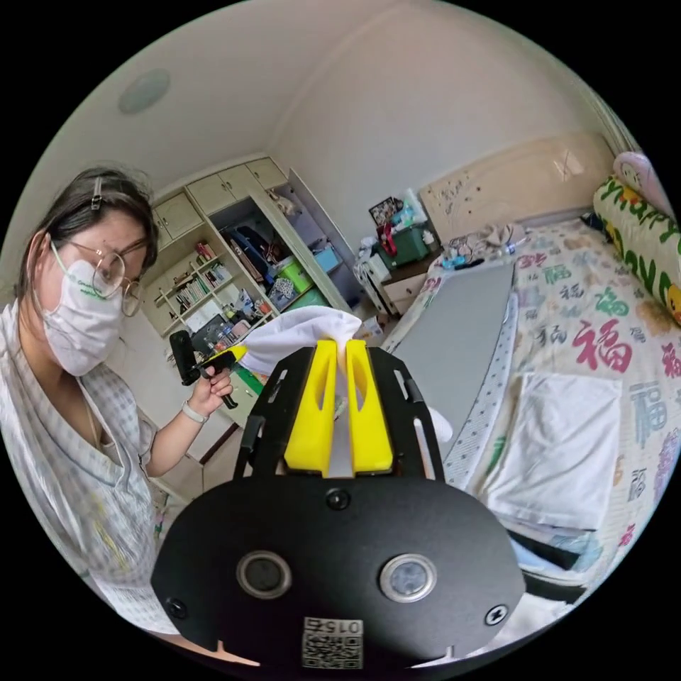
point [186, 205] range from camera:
170.7 centimetres
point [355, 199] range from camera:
215.4 centimetres
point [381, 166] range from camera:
166.4 centimetres
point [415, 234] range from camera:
174.9 centimetres
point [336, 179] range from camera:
205.7 centimetres
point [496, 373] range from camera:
55.7 centimetres
